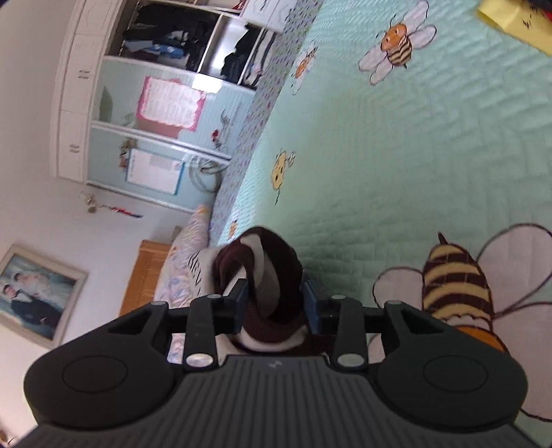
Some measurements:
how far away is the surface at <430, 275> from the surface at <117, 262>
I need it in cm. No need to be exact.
233 cm
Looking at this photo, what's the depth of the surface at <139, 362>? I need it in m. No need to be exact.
0.05 m
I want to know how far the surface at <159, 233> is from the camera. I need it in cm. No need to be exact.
241 cm
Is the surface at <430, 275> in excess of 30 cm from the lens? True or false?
False
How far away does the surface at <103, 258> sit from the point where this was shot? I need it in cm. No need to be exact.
187 cm
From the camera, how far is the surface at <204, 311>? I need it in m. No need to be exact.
0.08 m
